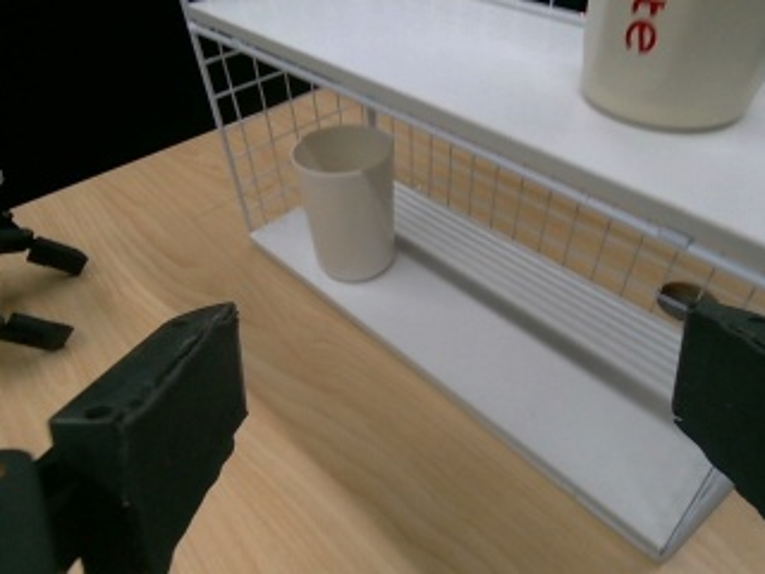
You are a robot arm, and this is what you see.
<question>How long is the small beige cup please, in millimetres? Roughly is fine. Digits only.</question>
<answer>119</answer>
<question>How wide does the small beige cup measure, in millimetres? Roughly is fine. Digits only.</question>
<answer>66</answer>
<question>Depth estimate for the small beige cup, please. Give it in millimetres. Roughly is fine. Digits only.</question>
<answer>365</answer>
